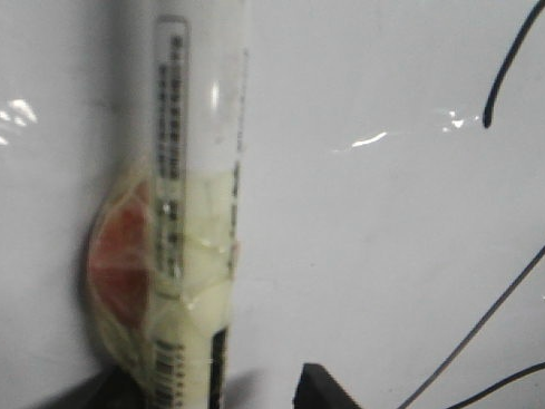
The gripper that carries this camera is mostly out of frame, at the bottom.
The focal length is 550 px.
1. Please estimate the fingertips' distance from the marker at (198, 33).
2.9 inches
